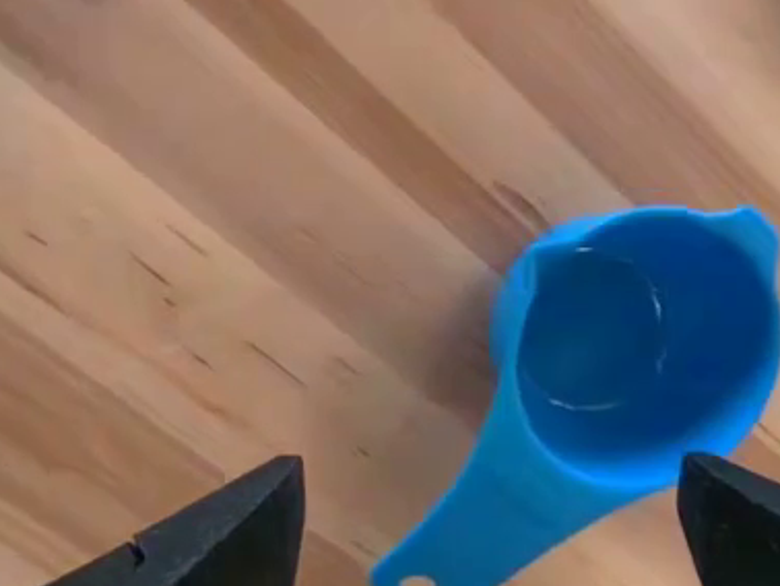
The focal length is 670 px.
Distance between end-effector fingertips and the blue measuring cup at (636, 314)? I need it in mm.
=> 126 mm
